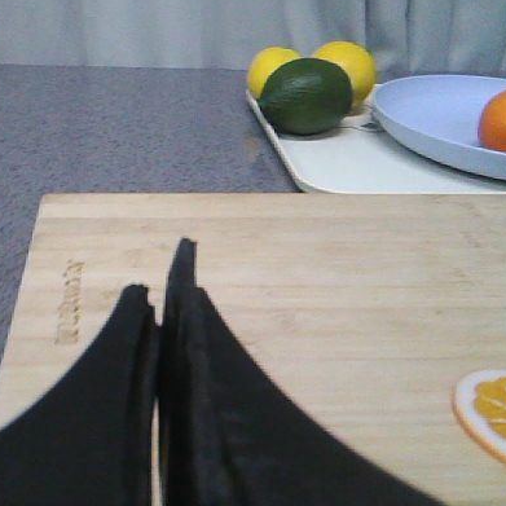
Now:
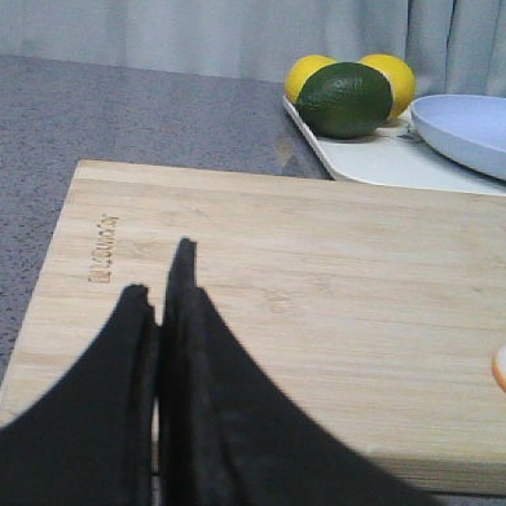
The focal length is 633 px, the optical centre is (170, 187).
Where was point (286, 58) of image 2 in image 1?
[248, 45]
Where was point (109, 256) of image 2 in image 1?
[76, 311]
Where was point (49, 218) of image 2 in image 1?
[17, 262]
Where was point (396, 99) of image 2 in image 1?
[357, 89]
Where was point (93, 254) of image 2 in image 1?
[60, 310]
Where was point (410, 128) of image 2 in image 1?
[374, 116]
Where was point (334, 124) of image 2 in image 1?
[297, 123]
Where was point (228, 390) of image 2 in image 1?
on the gripper
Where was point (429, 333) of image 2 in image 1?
[391, 368]
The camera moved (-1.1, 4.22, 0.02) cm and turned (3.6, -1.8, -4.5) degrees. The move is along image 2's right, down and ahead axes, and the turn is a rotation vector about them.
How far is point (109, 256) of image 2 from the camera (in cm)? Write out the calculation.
Same point in image 1: (76, 311)
Lens distortion: small
Corrected for the turn = (76, 311) rotated by (-3.6, 1.8, 4.5) degrees = (84, 345)
Disparity in y = 345 - 256 = 89 px
Pixels from centre = 345 - 187 = 158 px
Depth = (focal length * move down - pixels from centre * move ahead) / disparity = (633 * 4.22 - 158 * 0.02) / 89 = (2671.26 - 3.16) / 89 = 2668.1 / 89 = 30.0 cm
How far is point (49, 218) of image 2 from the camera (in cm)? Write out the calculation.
Same point in image 1: (17, 262)
Lens distortion: small
Corrected for the turn = (17, 262) rotated by (-3.6, 1.8, 4.5) degrees = (30, 290)
Disparity in y = 290 - 218 = 72 px
Pixels from centre = 290 - 187 = 103 px
Depth = (focal length * move down - pixels from centre * move ahead) / disparity = (633 * 4.22 - 103 * 0.02) / 72 = (2671.26 - 2.06) / 72 = 2669.2 / 72 = 37.1 cm
